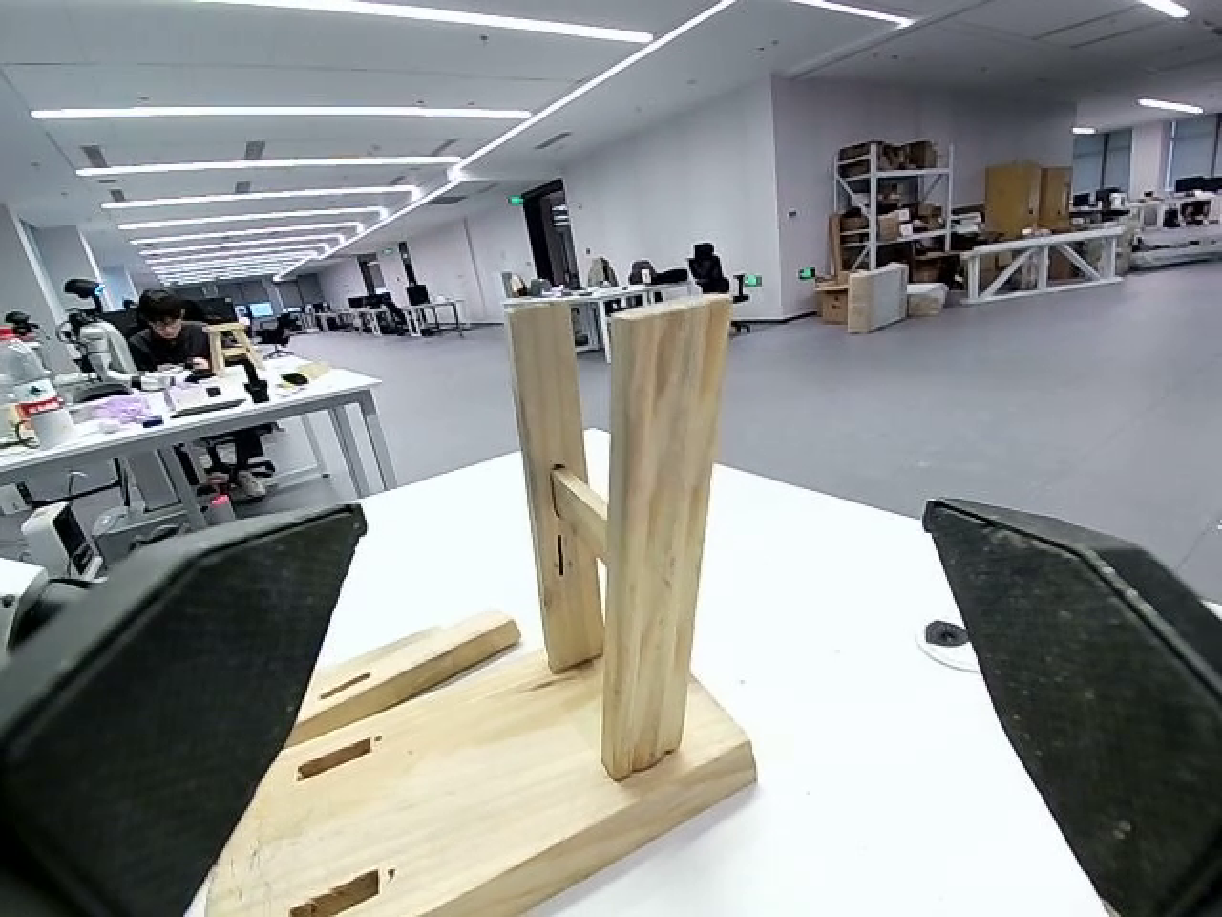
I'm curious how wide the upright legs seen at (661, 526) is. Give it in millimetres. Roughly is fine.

About 39 millimeters.

